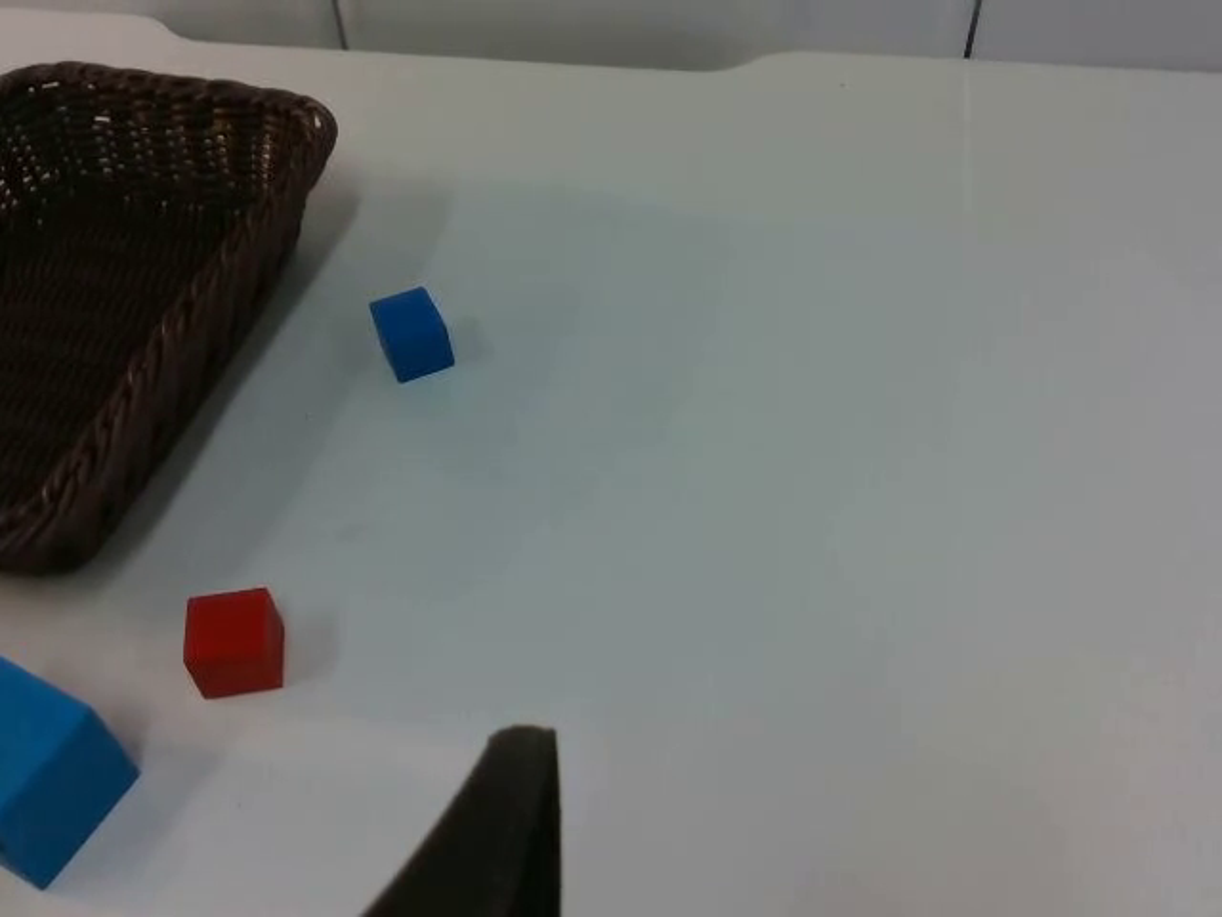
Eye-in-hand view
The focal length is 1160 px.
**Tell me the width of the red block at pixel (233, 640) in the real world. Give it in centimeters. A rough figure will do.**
Roughly 4 centimeters

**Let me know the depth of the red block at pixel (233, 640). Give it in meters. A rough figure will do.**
Roughly 0.42 meters

